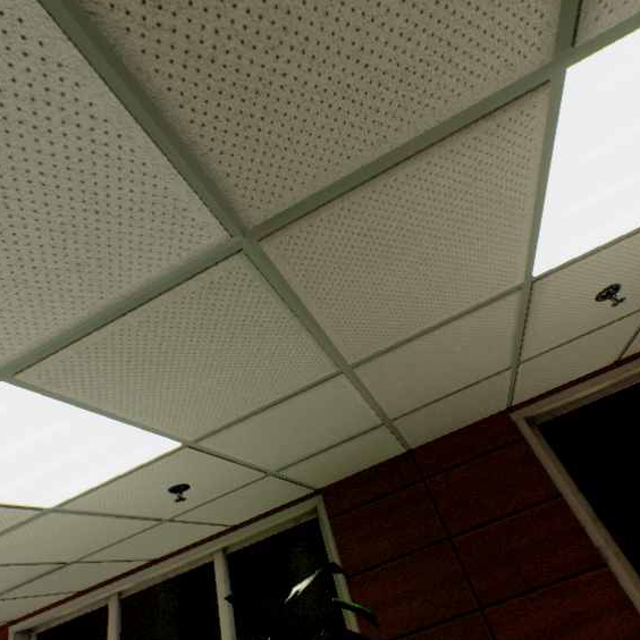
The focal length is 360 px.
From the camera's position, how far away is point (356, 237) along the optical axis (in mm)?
1258

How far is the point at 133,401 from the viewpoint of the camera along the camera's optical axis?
1594 mm

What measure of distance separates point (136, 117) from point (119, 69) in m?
0.09

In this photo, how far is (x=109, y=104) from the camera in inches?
31.2

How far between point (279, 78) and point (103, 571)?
4670mm

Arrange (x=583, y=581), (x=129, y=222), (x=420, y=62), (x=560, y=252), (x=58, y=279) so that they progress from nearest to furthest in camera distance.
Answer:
(x=420, y=62)
(x=129, y=222)
(x=58, y=279)
(x=560, y=252)
(x=583, y=581)

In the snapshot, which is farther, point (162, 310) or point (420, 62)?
point (162, 310)

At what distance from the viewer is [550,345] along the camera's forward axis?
2.48m

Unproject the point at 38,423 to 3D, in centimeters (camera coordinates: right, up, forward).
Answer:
(-118, -44, 152)

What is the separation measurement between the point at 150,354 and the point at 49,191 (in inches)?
26.8

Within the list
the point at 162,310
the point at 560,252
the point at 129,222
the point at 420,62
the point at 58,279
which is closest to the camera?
the point at 420,62

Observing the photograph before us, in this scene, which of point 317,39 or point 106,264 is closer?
point 317,39

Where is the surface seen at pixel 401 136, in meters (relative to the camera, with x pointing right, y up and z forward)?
(0.23, 0.51, 1.03)

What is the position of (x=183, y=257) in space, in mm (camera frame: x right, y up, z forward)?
(-415, 189, 1119)

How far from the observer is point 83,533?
8.69 ft

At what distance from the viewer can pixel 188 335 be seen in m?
1.38

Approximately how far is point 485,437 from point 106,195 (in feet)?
11.3

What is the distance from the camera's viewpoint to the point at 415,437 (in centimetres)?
320

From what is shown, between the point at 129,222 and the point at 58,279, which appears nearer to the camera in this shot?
the point at 129,222

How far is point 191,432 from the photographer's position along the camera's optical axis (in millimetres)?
1959

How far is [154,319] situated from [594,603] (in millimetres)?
3461

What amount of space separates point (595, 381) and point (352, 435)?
2.27 metres

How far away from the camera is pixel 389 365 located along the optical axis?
2.03 meters
